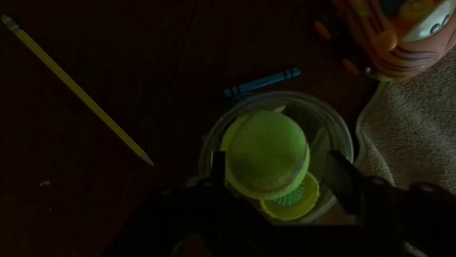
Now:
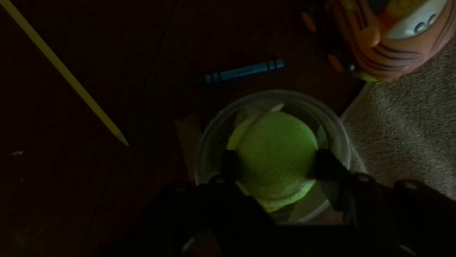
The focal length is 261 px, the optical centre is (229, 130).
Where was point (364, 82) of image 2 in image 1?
[379, 81]
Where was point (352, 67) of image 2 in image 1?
[368, 69]
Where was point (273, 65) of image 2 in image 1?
[290, 74]
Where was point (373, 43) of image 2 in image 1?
[391, 47]
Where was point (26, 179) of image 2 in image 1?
[55, 207]
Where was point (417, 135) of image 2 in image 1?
[434, 128]
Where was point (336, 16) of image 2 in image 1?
[350, 23]
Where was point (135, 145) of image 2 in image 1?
[160, 164]
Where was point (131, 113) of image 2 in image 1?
[154, 133]
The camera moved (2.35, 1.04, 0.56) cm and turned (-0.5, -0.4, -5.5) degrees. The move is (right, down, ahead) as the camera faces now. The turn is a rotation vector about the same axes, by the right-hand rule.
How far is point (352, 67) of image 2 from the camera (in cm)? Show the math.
Match in image 1: (368, 69)
Lens distortion: small
With the camera's turn undone = (368, 69) rotated by (0.5, 0.4, 5.5) degrees = (376, 80)
Shift in x = 376 - 352 = 24 px
Pixels from centre = 376 - 229 = 147 px
Depth = (focal length × move right - pixels from centre × move ahead) / shift = (261 × 2.35 - 147 × 0.56) / 24 = (613.35 - 82.32) / 24 = 531.03 / 24 = 22.1 cm
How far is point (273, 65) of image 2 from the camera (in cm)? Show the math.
Match in image 1: (290, 74)
Lens distortion: small
With the camera's turn undone = (290, 74) rotated by (0.5, 0.4, 5.5) degrees = (297, 78)
Shift in x = 297 - 273 = 24 px
Pixels from centre = 297 - 229 = 68 px
Depth = (focal length × move right - pixels from centre × move ahead) / shift = (261 × 2.35 - 68 × 0.56) / 24 = (613.35 - 38.08) / 24 = 575.27 / 24 = 24.0 cm
